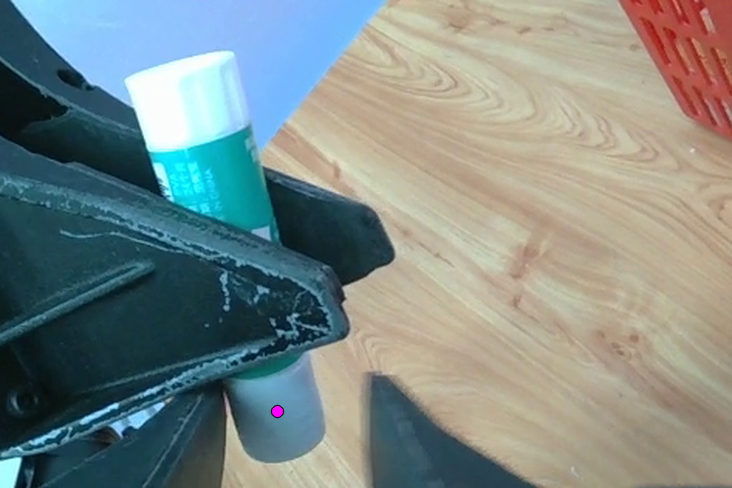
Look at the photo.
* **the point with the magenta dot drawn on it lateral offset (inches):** right 0.1
